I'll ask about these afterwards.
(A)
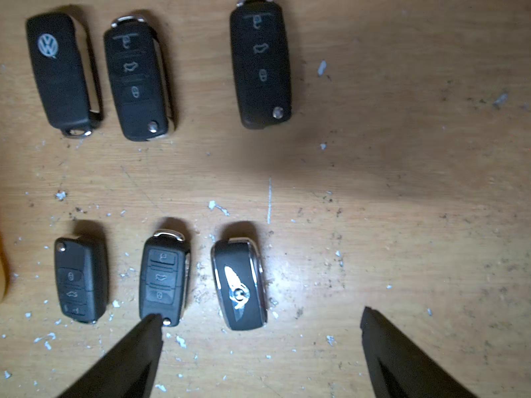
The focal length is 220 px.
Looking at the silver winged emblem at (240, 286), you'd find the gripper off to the right in this shot.
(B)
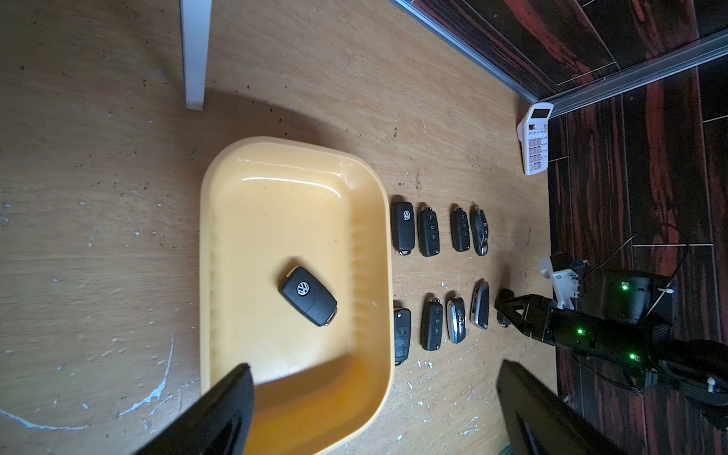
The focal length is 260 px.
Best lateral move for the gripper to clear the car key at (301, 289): right.
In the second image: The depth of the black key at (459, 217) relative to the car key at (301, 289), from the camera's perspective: farther.
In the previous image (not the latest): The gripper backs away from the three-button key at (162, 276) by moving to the right.
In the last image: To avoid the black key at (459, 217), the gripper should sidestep left.
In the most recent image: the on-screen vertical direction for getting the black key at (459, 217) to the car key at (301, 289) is down
